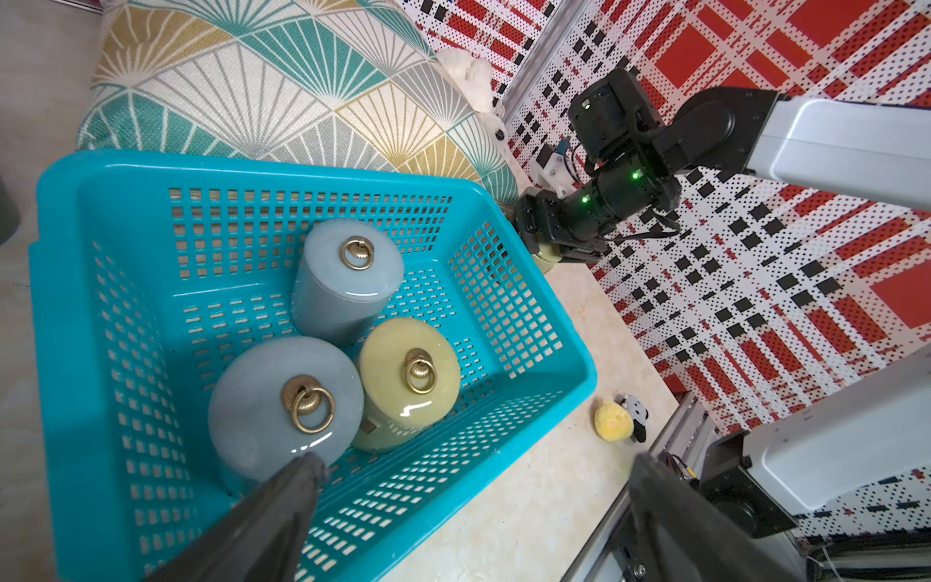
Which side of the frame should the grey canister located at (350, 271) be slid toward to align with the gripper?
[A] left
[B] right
B
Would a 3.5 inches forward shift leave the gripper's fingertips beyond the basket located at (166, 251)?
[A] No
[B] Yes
A
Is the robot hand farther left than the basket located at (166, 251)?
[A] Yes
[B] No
B
